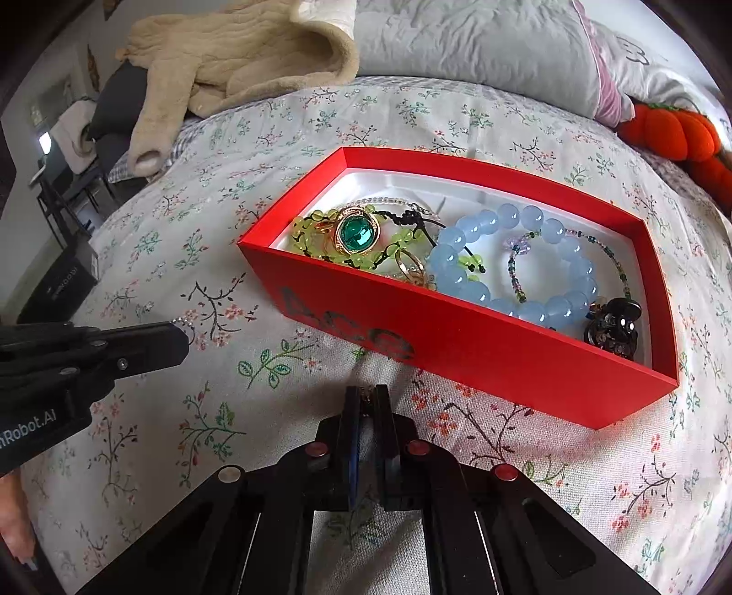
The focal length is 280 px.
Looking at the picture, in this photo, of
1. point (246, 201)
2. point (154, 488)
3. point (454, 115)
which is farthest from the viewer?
point (454, 115)

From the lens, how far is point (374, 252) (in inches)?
4.42

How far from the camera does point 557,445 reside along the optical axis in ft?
0.300

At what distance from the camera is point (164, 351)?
0.341ft

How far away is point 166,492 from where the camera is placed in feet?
0.315

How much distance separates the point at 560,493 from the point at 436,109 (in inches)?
15.35

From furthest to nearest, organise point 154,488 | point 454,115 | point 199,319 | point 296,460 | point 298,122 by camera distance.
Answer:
point 298,122, point 454,115, point 199,319, point 154,488, point 296,460

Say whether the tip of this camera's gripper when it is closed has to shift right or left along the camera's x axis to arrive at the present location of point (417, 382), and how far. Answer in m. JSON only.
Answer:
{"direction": "right", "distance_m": 0.021}

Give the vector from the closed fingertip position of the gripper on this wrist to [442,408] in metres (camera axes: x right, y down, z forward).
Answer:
(0.030, -0.001, -0.019)

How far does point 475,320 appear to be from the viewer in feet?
0.252

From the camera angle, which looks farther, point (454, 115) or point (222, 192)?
point (454, 115)

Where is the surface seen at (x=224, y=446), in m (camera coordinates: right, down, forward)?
(-0.068, 0.059, 0.113)

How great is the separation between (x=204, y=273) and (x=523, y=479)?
0.208 meters

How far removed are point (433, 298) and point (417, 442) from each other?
0.044 m

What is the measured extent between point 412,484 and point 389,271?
76 millimetres

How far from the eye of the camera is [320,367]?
5.23 inches

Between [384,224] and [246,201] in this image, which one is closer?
[384,224]

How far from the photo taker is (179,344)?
0.369ft

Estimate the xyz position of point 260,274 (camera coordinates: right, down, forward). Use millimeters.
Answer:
(-49, -22, 121)

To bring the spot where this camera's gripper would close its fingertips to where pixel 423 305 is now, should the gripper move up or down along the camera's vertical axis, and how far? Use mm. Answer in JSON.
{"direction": "up", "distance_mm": 41}

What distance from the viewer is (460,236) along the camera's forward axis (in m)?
0.110

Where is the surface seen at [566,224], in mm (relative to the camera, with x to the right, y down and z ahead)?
(95, -47, 104)

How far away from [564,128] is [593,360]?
0.360m

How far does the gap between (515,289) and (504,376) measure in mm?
33

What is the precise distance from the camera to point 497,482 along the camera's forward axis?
6.2cm

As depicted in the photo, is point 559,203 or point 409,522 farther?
point 559,203

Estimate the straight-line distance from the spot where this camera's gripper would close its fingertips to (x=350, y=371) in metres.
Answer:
0.016
